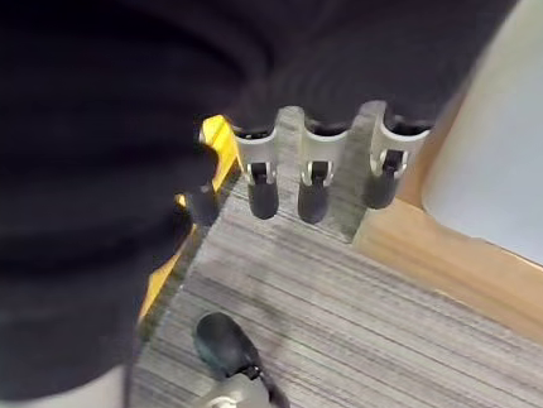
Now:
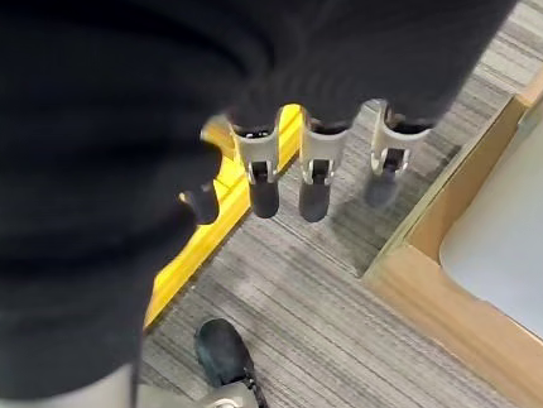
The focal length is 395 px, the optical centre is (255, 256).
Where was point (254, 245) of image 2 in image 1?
[238, 232]
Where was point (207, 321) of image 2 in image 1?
[203, 317]
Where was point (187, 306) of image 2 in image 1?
[180, 306]
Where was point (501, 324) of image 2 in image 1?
[500, 260]
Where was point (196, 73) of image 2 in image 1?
on the gripper
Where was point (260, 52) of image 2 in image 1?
on the gripper
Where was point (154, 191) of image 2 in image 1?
on the gripper
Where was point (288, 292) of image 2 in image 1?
[279, 271]
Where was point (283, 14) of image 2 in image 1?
on the gripper
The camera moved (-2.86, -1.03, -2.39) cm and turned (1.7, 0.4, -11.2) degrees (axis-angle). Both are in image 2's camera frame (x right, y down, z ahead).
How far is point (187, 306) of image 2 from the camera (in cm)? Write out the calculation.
In image 1: (180, 306)
Lens distortion: small
Without the rotation = (180, 306) rotated by (-1.7, -0.4, 11.2) degrees = (167, 302)
Shift in x = 167 − 187 = -20 px
Pixels from centre = 167 − 255 = -88 px
Depth = (focal length × move right − pixels from centre × move ahead) / shift = (395 × (-2.86) − (-88) × (-2.39)) / (-20) = (-1129.7 − 210.32) / (-20) = -1340.02 / (-20) = 67.0 cm
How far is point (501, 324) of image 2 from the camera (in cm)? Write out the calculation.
In image 1: (500, 260)
Lens distortion: small
Without the rotation = (500, 260) rotated by (-1.7, -0.4, 11.2) degrees = (490, 319)
Shift in x = 490 − 501 = -11 px
Pixels from centre = 490 − 255 = 235 px
Depth = (focal length × move right − pixels from centre × move ahead) / shift = (395 × (-2.86) − 235 × (-2.39)) / (-11) = (-1129.7 − (-561.65)) / (-11) = -568.05 / (-11) = 51.6 cm
